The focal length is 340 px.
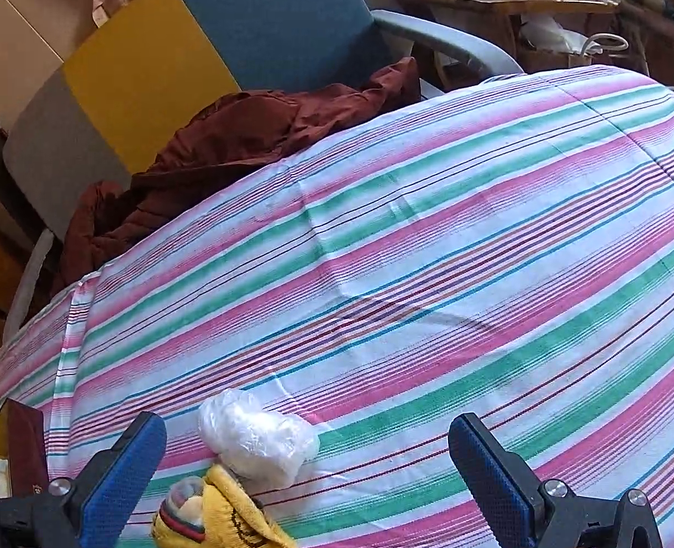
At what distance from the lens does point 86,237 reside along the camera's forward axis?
0.49m

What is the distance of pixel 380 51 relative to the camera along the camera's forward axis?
28.38 inches

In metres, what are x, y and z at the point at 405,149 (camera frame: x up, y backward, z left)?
(0.116, -0.300, -0.065)

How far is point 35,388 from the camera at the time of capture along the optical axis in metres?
0.32

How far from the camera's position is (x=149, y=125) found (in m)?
0.72

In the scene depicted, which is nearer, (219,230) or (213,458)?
(213,458)

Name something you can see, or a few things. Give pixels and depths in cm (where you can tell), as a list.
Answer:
- box (24, 452)
- striped cloth (446, 237): 23.0 cm
- crumpled maroon garment (242, 143): 43.2 cm
- sock (220, 536): 12.3 cm

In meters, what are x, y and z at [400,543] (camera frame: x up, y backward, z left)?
(-0.132, -0.128, -0.036)

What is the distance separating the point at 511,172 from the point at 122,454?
298 millimetres

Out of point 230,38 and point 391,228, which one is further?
point 230,38

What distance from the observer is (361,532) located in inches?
5.44

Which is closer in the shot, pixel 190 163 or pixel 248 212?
pixel 248 212

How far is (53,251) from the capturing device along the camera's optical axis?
0.84 metres

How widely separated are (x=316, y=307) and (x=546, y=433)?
6.52 inches

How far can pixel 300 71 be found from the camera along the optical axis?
724mm

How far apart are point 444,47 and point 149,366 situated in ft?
2.10

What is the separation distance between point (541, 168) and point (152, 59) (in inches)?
33.19

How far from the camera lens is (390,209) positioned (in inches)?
10.33
